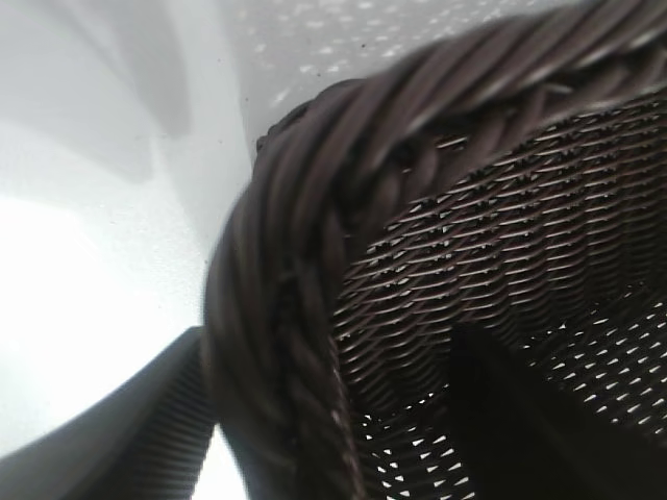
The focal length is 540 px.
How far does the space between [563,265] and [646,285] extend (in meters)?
0.056

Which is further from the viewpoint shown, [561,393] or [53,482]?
[561,393]

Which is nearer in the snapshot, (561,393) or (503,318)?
(561,393)

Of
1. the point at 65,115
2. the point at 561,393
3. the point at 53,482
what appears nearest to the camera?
the point at 53,482

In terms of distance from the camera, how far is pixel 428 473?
0.692ft

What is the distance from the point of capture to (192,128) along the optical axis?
16.8 cm

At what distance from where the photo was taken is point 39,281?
17.3cm

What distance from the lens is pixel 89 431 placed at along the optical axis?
77 millimetres

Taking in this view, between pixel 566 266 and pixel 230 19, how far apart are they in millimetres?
172

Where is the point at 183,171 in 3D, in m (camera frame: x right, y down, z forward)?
(-0.050, -0.021, 0.172)

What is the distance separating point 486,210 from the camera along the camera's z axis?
0.694 ft

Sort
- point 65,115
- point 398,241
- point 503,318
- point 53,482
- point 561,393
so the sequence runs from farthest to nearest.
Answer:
point 503,318 → point 398,241 → point 65,115 → point 561,393 → point 53,482

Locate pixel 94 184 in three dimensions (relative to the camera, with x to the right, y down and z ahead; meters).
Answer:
(-0.076, -0.016, 0.168)

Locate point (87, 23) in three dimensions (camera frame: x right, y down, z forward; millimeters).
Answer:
(-71, -60, 152)

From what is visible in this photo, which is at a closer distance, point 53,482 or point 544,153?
point 53,482

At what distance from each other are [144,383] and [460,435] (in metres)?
0.066

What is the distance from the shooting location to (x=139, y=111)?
0.536ft

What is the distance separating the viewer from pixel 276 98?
0.567ft

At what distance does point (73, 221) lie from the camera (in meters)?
0.170

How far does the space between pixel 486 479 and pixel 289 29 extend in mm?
136

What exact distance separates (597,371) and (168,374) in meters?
0.232

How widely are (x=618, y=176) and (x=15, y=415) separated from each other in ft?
0.818

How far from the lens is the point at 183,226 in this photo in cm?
18.1
